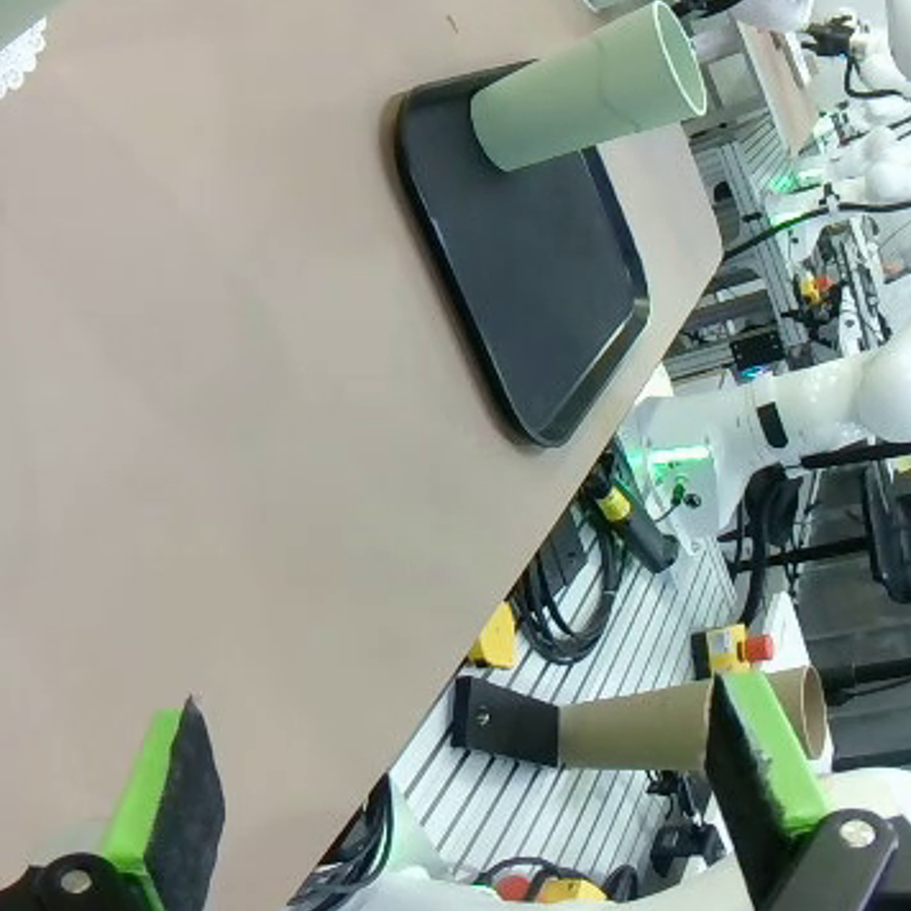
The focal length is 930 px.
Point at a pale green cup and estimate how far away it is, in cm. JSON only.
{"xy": [628, 80], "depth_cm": 58.2}
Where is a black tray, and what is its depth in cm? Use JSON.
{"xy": [536, 254], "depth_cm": 70.6}
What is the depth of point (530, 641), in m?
0.85
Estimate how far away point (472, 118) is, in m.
0.66
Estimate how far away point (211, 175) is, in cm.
42.7
